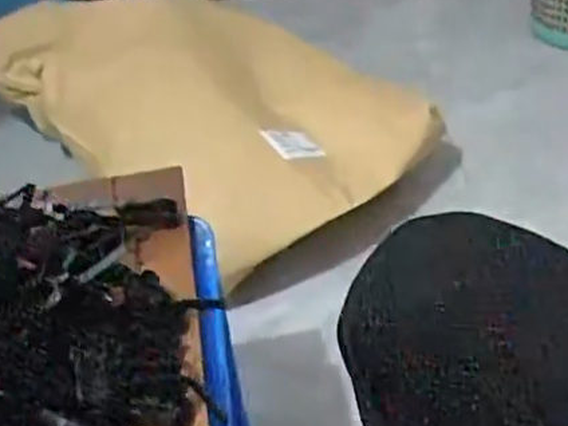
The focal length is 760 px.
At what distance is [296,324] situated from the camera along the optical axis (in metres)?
0.985

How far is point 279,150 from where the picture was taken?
995 millimetres

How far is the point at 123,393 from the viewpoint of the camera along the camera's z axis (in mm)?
435

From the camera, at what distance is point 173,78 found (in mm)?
1047

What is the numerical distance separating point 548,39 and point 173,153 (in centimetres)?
76.7

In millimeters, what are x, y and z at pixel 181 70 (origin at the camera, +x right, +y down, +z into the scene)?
(-140, -195, 1042)

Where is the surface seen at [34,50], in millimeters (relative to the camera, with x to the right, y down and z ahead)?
(-372, -242, 1128)

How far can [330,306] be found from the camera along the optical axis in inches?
39.11

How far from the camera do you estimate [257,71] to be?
1.052m

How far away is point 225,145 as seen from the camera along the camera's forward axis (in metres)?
0.994

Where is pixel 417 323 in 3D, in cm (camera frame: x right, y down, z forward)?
(6.7, 5.6, 38.8)

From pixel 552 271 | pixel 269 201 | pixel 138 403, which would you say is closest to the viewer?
pixel 552 271

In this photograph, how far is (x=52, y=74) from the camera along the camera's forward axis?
1.129 m

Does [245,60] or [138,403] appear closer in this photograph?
[138,403]

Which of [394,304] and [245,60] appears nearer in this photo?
[394,304]

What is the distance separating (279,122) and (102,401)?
25.71 inches

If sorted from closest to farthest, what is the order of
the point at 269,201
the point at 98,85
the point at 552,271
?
the point at 552,271, the point at 269,201, the point at 98,85

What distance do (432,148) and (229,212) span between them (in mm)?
311

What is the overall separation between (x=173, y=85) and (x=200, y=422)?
68.4 centimetres

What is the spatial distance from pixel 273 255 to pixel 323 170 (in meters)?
0.134

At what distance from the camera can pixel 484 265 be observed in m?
0.372

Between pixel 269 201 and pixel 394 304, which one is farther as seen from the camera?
pixel 269 201

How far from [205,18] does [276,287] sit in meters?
0.458
